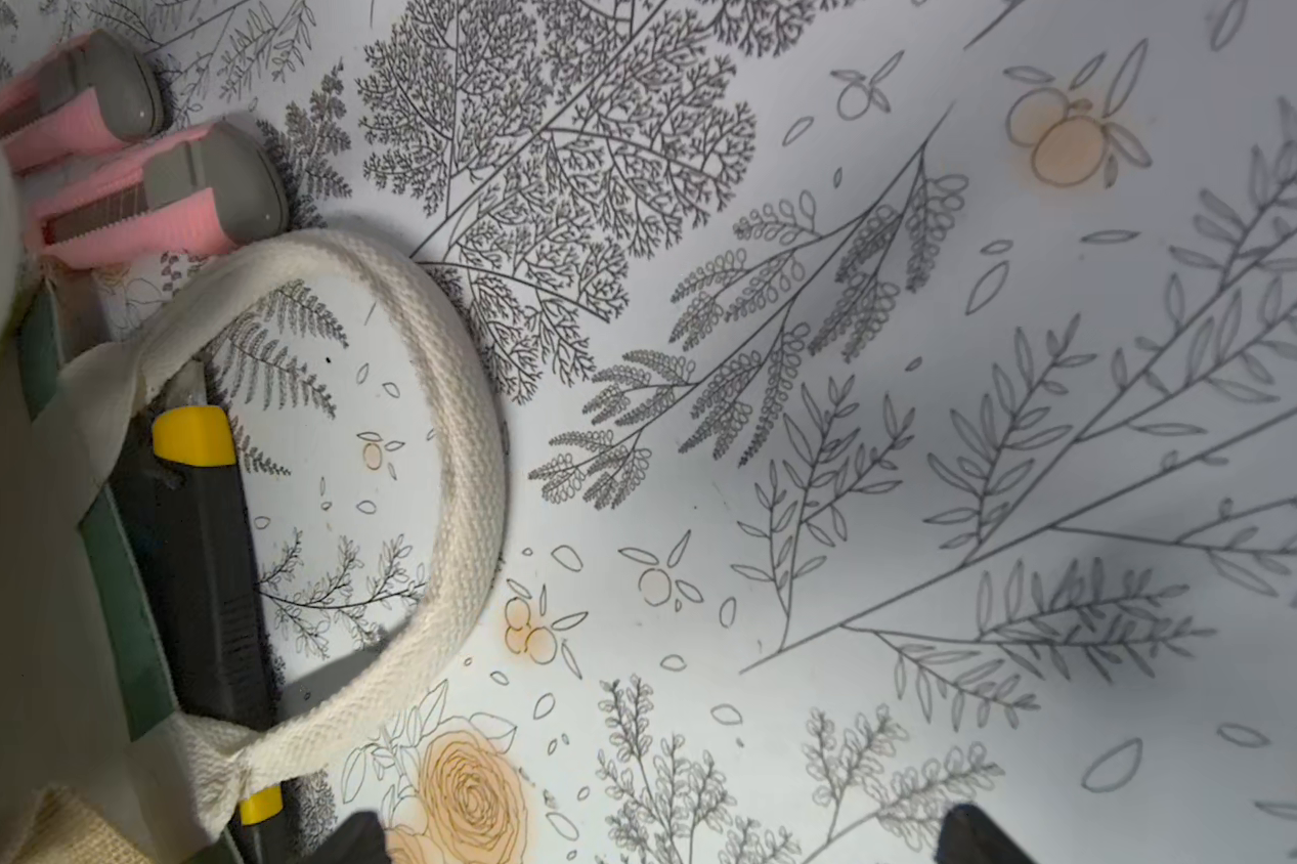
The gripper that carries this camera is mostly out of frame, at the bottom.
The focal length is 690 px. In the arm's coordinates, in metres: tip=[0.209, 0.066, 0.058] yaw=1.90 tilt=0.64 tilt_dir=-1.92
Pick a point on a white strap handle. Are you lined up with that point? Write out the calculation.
White strap handle: pixel (232, 760)
Going straight down, the gripper lands at: (785, 707)
Gap right in the picture ≈ -0.165 m
Gap up in the picture ≈ -0.045 m
Picture right, in the arm's axes = (cos(yaw), sin(yaw)) = (cos(1.90), sin(1.90)) = (-0.323, 0.946)
Picture up, in the arm's axes = (-sin(yaw), cos(yaw)) = (-0.946, -0.323)
Move = gap right × picture right + gap up × picture up = -0.165 × (-0.323, 0.946) + (-0.045) × (-0.946, -0.323) = (0.096, -0.142) m
Target = tip + move = (0.209, 0.066) + (0.096, -0.142) = (0.305, -0.076) m
Distance to move = √(0.096² + (-0.142)²) = 0.171 m
Lined up (within 0.02 m)? 0.171 ≥ 0.02, so no
